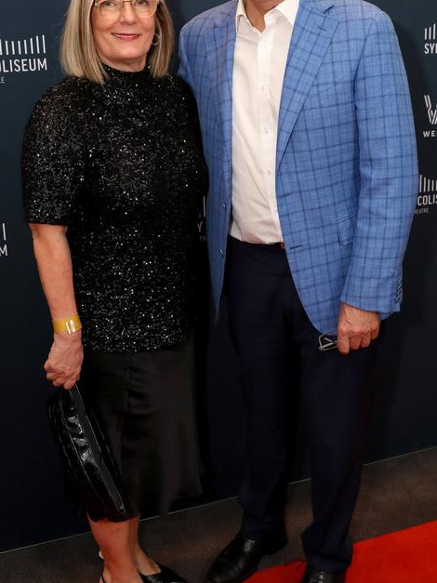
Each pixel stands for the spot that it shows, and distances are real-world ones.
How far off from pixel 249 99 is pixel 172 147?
246 millimetres

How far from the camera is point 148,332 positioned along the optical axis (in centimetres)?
210

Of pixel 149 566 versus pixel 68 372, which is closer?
pixel 68 372

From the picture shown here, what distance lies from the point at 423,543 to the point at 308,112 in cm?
150

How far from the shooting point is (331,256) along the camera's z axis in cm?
211

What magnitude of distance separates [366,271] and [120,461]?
82 centimetres

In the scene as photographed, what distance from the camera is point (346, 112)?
200cm

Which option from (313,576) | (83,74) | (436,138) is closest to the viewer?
(83,74)

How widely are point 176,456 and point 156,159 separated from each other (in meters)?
0.80

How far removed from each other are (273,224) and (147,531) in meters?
1.30

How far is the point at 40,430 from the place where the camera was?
2.71 m

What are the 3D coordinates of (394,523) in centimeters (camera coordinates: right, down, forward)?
(60, 79, 285)

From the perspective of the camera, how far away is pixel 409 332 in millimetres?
3191

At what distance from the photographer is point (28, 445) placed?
2706 millimetres

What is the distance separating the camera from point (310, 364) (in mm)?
2259

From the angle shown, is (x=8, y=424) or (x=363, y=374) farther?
(x=8, y=424)

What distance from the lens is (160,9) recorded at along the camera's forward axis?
81.6 inches

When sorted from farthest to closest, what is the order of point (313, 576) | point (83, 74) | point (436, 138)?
point (436, 138)
point (313, 576)
point (83, 74)

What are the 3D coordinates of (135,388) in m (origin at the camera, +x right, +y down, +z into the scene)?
(-0.22, 0.25, 2.14)

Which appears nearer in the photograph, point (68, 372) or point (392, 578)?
point (68, 372)

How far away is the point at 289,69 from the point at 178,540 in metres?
1.64

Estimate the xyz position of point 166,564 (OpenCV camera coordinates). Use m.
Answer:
(-0.17, 0.88, 2.68)

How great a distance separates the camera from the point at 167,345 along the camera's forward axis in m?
2.14
